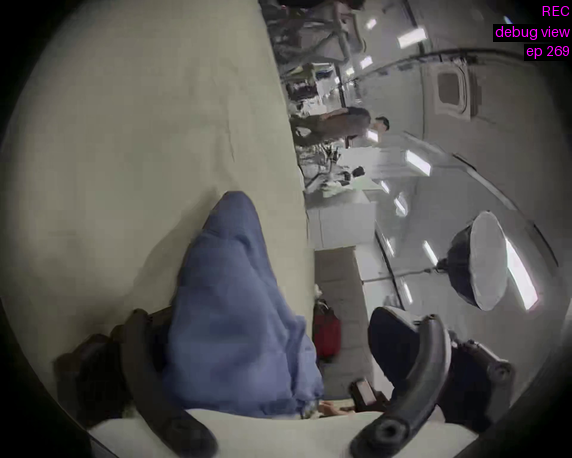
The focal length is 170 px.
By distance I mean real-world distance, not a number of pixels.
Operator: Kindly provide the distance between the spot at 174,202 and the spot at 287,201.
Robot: ~392 mm
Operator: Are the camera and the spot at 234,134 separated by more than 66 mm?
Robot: yes
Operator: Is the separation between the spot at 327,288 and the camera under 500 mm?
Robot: no
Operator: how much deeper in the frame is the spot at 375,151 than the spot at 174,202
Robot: ~4983 mm
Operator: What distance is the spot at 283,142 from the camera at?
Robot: ~482 mm
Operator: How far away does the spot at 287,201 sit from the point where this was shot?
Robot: ~460 mm
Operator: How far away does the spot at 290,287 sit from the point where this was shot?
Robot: ~437 mm
